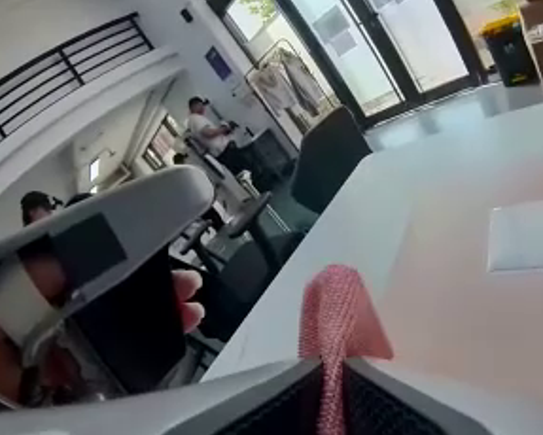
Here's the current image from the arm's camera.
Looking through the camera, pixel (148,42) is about 409 centimetres away.
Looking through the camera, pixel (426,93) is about 258 centimetres away.
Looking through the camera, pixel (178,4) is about 336 centimetres away.
